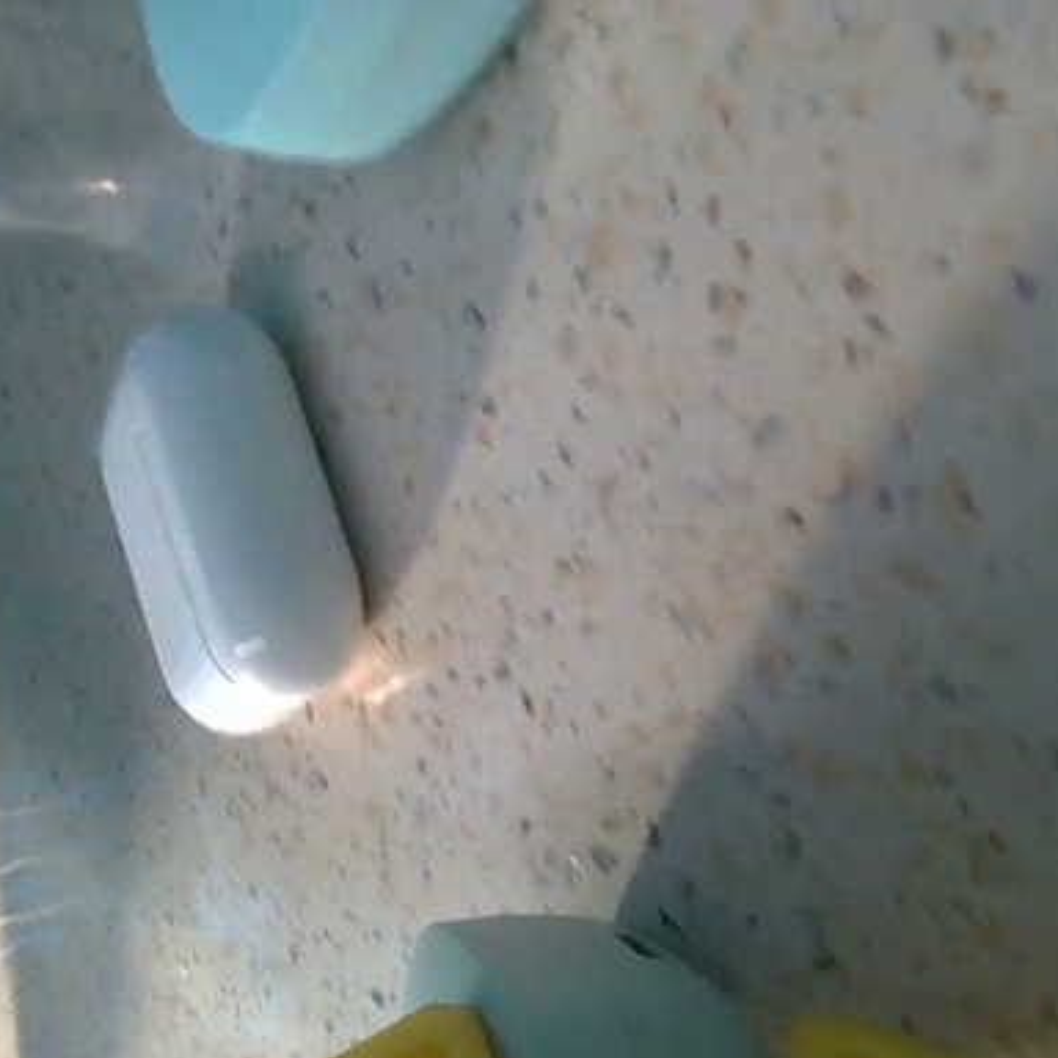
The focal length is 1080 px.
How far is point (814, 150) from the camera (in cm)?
8.9
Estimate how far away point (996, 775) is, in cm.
8.7
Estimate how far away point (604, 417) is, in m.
0.113
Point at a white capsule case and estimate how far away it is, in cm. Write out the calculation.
Pixel: (230, 524)
Edges: (161, 322), (288, 713)
Apparent size = √((288 − 161)² + (713 − 322)²) = 411 px
Actual size ≈ 5.7 cm
Depth = focal length × actual size ÷ apparent size = 1080 × 5.7 ÷ 411 = 15.0 cm
